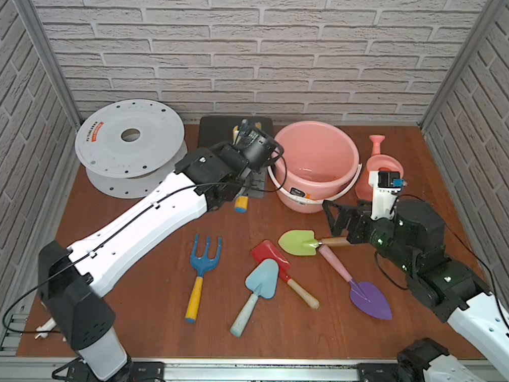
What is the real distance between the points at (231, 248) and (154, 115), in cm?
46.4
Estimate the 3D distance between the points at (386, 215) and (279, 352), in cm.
38.3
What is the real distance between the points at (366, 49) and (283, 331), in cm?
79.1
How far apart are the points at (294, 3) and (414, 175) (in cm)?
61.6
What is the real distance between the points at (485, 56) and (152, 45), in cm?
91.7
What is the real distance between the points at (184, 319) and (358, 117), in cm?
85.9
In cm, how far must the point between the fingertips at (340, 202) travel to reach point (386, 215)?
10.4
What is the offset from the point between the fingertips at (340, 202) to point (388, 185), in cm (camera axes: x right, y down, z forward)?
5.2, -4.5, -11.8
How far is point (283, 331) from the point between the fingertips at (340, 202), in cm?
32.4
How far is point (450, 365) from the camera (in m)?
0.63
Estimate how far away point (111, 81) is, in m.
1.14
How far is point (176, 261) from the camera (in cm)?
92.6
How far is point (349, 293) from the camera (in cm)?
87.2
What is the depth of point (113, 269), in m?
0.44
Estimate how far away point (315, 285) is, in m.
0.89
